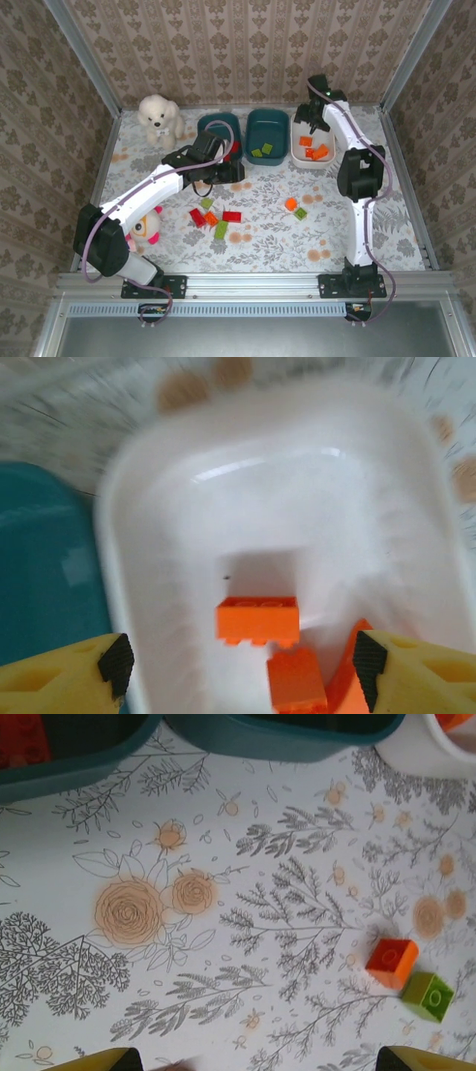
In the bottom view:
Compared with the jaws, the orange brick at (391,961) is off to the right.
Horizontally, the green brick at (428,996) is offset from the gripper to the right.
